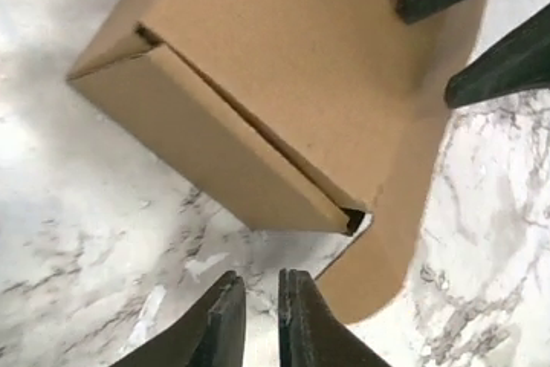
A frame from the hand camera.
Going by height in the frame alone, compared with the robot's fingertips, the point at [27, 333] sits lower.
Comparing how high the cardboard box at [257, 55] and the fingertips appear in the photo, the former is higher.
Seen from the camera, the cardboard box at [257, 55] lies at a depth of 6.8 inches.
